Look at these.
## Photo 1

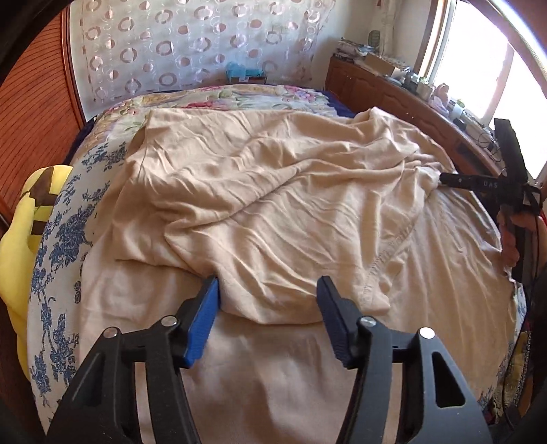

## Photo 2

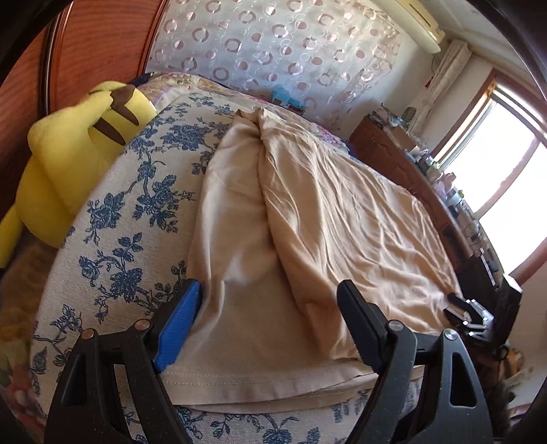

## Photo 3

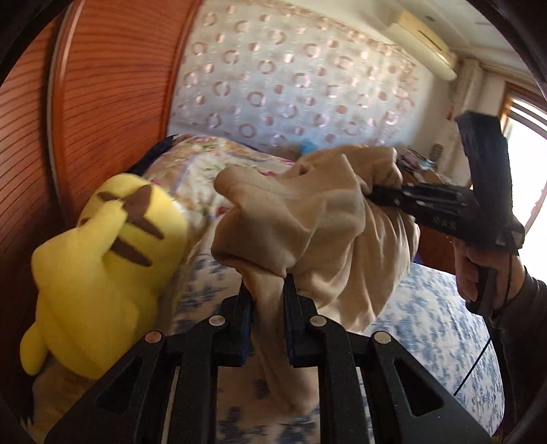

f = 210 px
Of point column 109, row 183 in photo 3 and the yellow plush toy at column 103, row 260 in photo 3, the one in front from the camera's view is the yellow plush toy at column 103, row 260 in photo 3.
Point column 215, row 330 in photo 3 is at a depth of 71 mm.
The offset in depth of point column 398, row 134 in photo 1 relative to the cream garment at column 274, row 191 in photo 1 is 88 mm.
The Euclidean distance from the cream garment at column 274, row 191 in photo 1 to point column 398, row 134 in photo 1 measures 246 mm.
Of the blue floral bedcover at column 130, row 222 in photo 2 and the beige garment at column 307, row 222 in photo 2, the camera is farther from the beige garment.
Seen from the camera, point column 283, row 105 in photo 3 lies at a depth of 1626 mm.
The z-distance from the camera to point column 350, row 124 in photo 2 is 2005 mm.
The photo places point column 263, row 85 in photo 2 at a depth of 1648 mm.
